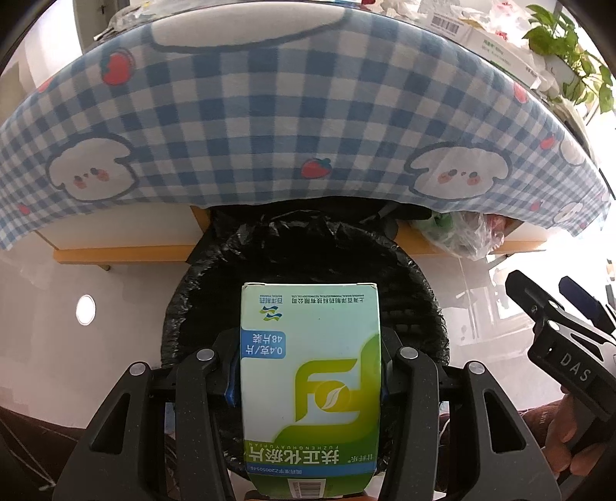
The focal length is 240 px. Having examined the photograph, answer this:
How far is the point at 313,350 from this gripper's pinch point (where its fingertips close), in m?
0.06

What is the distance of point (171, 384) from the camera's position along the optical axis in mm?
62

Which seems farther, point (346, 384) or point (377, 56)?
point (377, 56)

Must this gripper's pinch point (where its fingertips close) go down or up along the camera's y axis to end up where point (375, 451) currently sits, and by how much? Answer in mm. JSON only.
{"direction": "down", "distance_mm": 35}

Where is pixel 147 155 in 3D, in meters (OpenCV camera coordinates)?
(-0.114, -0.070, 0.132)

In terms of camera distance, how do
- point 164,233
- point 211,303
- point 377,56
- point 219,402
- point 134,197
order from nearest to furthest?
point 219,402 < point 377,56 < point 134,197 < point 211,303 < point 164,233

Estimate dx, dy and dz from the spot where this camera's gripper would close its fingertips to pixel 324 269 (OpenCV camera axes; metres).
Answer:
(0.023, -0.015, 0.163)

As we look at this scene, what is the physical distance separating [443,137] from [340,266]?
0.19 m

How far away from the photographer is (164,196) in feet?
0.58

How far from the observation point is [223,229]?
10.84 inches

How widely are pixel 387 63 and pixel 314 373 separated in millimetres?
149

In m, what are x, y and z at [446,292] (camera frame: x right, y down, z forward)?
(0.360, 0.101, 0.526)

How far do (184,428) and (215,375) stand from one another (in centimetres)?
2.6

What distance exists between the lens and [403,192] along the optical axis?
202 mm

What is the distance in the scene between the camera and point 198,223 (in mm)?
278

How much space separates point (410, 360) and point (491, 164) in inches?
7.86

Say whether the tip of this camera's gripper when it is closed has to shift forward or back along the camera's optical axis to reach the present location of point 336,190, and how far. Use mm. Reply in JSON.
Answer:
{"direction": "forward", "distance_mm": 70}

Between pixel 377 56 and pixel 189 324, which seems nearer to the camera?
pixel 377 56

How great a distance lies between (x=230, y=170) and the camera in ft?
0.53

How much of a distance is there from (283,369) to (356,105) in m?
0.14

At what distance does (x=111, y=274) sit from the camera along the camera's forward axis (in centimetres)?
44.6

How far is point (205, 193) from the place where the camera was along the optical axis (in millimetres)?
180

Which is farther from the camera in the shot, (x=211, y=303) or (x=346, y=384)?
(x=211, y=303)

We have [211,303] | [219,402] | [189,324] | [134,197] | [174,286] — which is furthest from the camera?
[174,286]

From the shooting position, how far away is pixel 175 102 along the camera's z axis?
4.00 inches

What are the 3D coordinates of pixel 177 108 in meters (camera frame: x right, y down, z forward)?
(-0.076, -0.086, 0.106)

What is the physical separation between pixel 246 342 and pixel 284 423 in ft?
0.10
